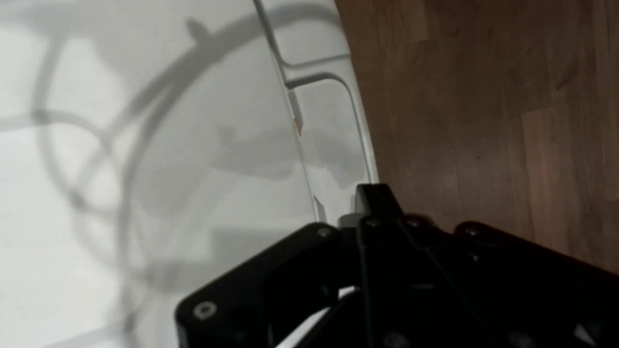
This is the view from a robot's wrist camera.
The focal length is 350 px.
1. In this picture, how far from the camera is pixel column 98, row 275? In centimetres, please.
~16.8 centimetres
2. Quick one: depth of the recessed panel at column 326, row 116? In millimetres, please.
~195 millimetres
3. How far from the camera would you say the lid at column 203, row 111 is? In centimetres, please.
~17.1 centimetres
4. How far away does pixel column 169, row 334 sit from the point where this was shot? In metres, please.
~0.077 metres
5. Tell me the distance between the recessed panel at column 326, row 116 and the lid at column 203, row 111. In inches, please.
~2.6 inches
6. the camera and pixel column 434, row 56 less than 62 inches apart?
yes
